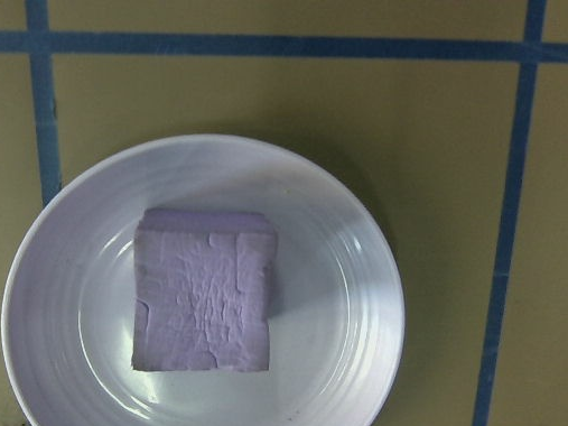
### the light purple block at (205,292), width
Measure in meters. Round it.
0.06 meters

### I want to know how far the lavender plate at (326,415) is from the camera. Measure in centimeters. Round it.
29 centimeters

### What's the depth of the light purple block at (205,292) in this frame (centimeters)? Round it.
24 centimeters

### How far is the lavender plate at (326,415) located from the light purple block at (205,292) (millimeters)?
112 millimeters

